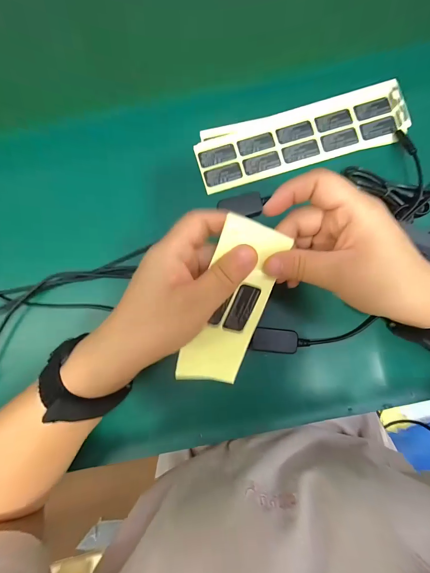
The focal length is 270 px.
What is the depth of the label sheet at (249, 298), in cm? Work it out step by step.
Endpoints: (258, 222), (202, 380)
Real span ≈ 11.9 cm
Apparent span = √((258 - 202)² + (380 - 222)²) = 168 px
Distance from the camera = focal length · real span / apparent span = 270 · 11.9 / 168 = 19.1 cm
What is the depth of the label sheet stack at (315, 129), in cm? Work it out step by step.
Endpoints: (198, 166), (407, 107)
Real span ≈ 22.0 cm
Apparent span = √((407 - 198)² + (166 - 107)²) = 217 px
Distance from the camera = focal length · real span / apparent span = 270 · 22.0 / 217 = 27.4 cm
